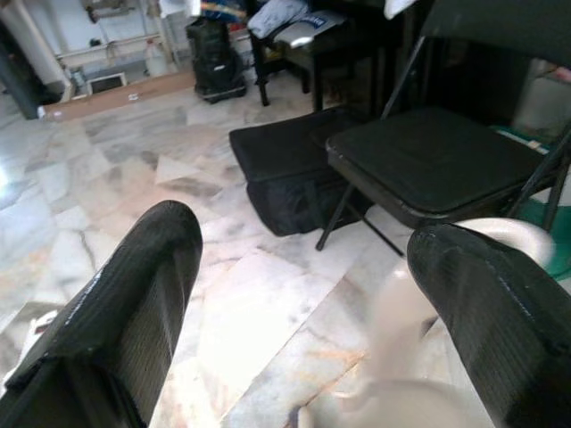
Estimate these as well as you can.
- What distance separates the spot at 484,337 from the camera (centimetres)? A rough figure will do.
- 7 cm
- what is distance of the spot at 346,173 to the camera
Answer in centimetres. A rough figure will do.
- 81 cm
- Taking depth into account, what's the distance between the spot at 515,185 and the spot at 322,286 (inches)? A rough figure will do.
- 22 in
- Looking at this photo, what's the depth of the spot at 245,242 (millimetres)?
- 1209 mm
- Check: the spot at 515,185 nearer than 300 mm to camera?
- no
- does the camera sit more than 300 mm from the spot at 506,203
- yes
